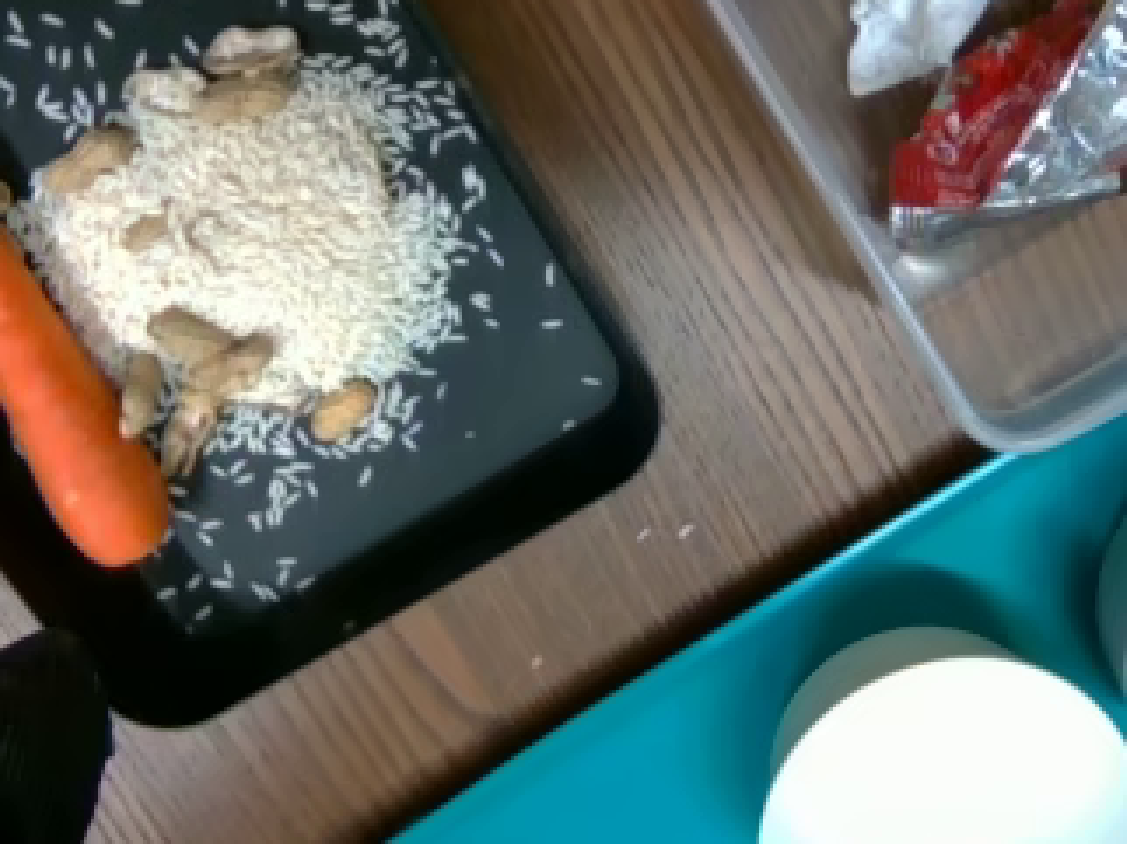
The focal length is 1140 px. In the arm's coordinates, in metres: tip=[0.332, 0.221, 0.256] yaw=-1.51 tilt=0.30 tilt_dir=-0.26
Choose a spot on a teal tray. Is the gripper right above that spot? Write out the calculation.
Teal tray: pixel (600, 831)
Where the gripper would land: (563, 256)
Error right in the picture: about 0.012 m
Error up in the picture: about -0.198 m
Picture right, in the arm's axes = (cos(yaw), sin(yaw)) = (cos(-1.51), sin(-1.51)) = (0.061, -0.998)
Picture up, in the arm's axes = (-sin(yaw), cos(yaw)) = (0.998, 0.061)
Move = error right * picture right + error up * picture up = 0.012 * (0.061, -0.998) + (-0.198) * (0.998, 0.061) = (-0.197, -0.024) m
Goal = tip + move = (0.332, 0.221) + (-0.197, -0.024) = (0.135, 0.197) m
Length of the move = sqrt((-0.197)^2 + (-0.024)^2) = 0.198 m
Lined up (within 0.02 m)? 0.198 >= 0.02, so no
